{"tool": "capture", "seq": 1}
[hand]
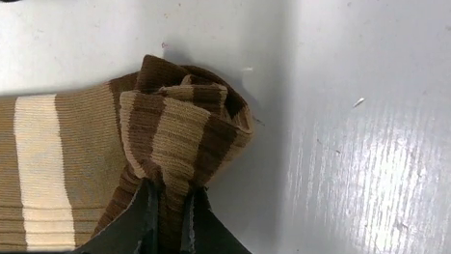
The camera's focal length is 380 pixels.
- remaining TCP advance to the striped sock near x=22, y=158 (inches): 1
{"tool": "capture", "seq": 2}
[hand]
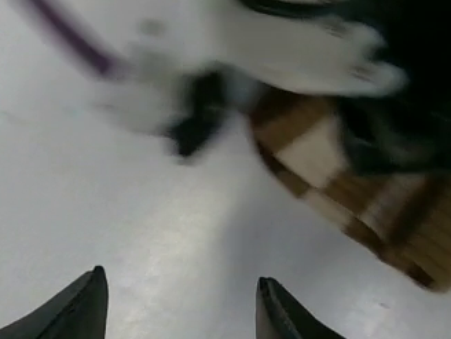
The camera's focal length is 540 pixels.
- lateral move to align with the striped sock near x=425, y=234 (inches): 4 to the right
